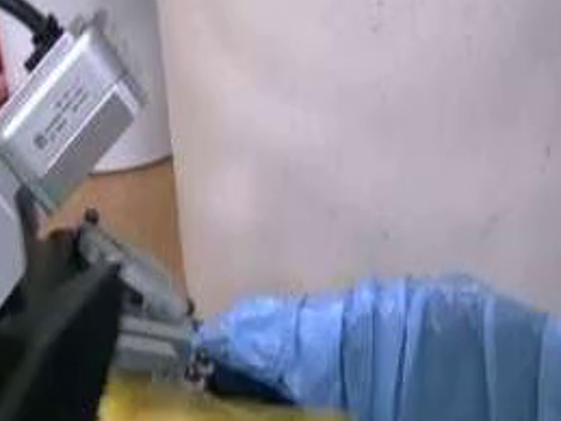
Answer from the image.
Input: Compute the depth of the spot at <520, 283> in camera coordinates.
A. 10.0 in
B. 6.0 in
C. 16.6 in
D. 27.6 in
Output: C.
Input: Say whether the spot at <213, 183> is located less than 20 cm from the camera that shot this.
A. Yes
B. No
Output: B.
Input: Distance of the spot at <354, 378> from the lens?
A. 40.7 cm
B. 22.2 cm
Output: B.
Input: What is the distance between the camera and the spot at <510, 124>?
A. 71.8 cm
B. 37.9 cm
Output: B.
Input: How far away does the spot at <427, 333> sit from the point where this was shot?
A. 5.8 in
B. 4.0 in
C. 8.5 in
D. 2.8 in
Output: C.
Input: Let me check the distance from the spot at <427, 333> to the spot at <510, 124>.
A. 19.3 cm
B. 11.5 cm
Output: A.
